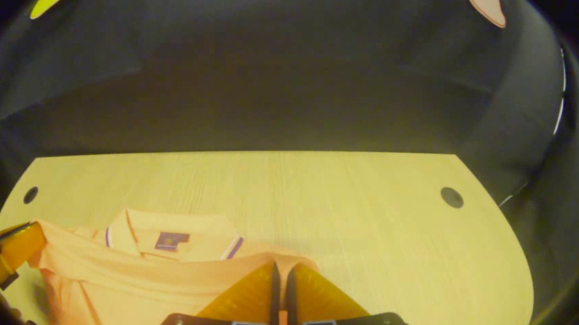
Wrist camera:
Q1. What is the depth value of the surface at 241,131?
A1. 33.2 cm

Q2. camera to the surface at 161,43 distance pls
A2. 20.4 cm

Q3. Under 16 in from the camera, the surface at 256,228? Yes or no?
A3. yes

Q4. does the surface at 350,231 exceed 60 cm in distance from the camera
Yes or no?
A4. no

